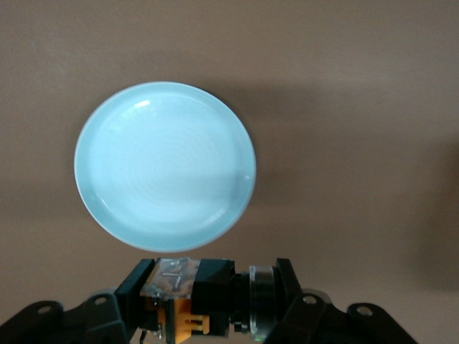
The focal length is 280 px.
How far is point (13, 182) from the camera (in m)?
0.29
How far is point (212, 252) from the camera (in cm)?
35.1
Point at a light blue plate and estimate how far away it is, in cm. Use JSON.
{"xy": [165, 155], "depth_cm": 29.9}
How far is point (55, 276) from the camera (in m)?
0.33
